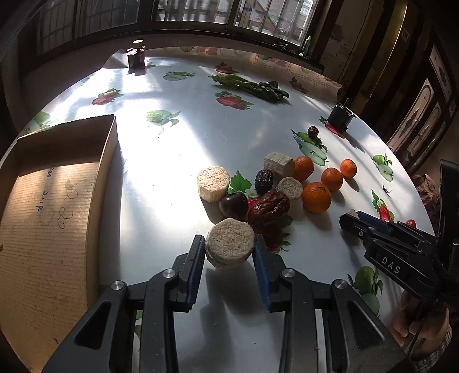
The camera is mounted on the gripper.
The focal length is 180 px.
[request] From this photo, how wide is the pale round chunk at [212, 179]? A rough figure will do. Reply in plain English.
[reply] The pale round chunk at [212, 179] has a width of 27 mm.
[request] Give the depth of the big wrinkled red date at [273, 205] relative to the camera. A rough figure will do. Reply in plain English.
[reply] In camera coordinates, the big wrinkled red date at [273, 205] has a depth of 150 mm.
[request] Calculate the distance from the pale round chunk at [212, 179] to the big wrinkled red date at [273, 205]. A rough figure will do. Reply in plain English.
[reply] The straight-line distance between the pale round chunk at [212, 179] and the big wrinkled red date at [273, 205] is 58 mm.
